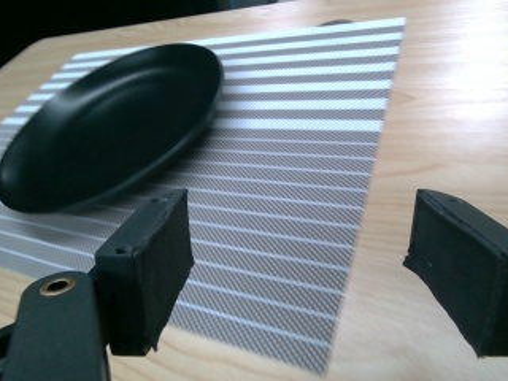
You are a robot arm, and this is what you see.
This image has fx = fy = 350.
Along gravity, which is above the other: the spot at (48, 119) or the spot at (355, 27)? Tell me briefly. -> Of the spot at (48, 119) and the spot at (355, 27), the spot at (48, 119) is higher.
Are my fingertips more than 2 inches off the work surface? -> Yes
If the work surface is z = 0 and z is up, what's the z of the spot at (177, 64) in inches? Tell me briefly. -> The spot at (177, 64) is 0.7 inches above the work surface.
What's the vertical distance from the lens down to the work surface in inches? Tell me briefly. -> The camera is 6.5 inches above the work surface.
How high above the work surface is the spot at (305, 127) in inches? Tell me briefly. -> Measured up from the work surface, the spot at (305, 127) is at 0.0 inches.
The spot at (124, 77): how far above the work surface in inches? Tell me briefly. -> The spot at (124, 77) is 0.7 inches above the work surface.
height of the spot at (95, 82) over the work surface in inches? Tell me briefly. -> Relative to the work surface, the height of the spot at (95, 82) is 0.9 inches.
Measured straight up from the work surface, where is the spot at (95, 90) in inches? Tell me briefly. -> Measured up from the work surface, the spot at (95, 90) is at 0.7 inches.
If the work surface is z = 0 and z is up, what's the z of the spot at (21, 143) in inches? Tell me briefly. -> The spot at (21, 143) is 1.0 inches above the work surface.
